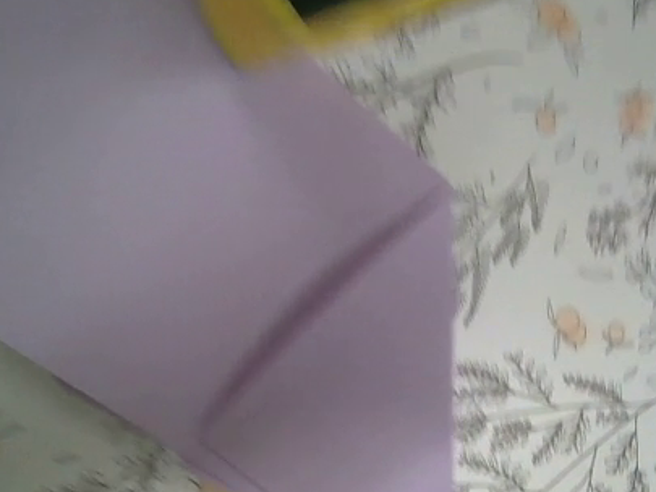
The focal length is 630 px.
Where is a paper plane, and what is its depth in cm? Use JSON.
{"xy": [203, 241], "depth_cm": 18.9}
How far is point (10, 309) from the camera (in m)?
0.17
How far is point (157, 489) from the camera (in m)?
0.18
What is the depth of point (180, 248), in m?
0.19
